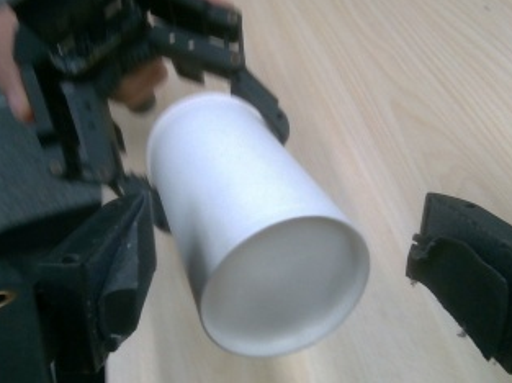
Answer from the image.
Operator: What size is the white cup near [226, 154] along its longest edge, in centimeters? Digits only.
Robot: 11.1
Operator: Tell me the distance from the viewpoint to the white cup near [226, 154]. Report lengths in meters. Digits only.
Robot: 0.132
